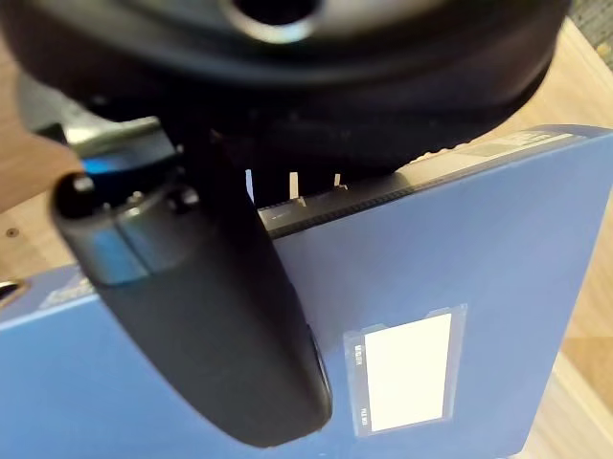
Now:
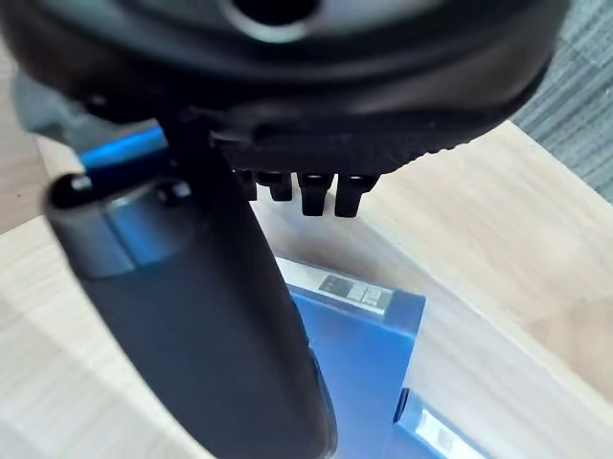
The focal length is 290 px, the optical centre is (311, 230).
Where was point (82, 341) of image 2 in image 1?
hidden
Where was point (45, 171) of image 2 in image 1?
hidden
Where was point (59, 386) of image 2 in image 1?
hidden
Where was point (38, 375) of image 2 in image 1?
hidden
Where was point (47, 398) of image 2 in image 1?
hidden
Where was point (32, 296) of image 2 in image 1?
hidden
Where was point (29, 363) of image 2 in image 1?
hidden
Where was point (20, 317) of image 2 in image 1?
hidden
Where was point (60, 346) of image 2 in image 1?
hidden
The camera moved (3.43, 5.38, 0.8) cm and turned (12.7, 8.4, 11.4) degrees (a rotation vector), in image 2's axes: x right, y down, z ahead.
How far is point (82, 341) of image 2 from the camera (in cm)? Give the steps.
Match in image 1: hidden, so can't triangulate
Depth ≈ 37.3 cm
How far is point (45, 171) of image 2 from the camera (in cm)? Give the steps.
Match in image 1: hidden, so can't triangulate
Depth ≈ 40.2 cm
